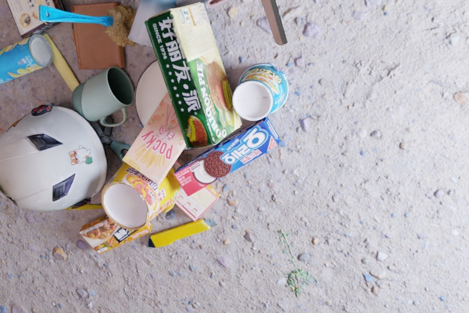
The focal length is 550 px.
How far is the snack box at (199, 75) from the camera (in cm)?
96.1
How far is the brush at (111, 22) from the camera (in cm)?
98.3
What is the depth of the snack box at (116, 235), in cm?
120.4
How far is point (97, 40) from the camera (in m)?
1.08
